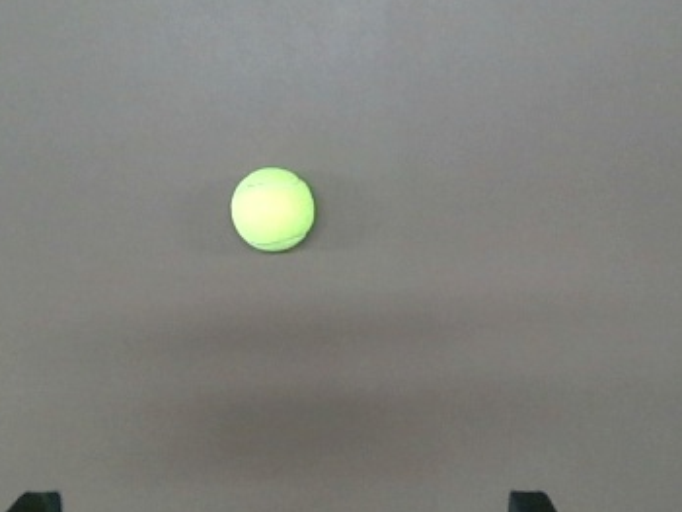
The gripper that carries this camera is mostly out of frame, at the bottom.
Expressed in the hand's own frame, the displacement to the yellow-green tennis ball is 0.04 m left, 0.03 m up and 0.43 m forward.
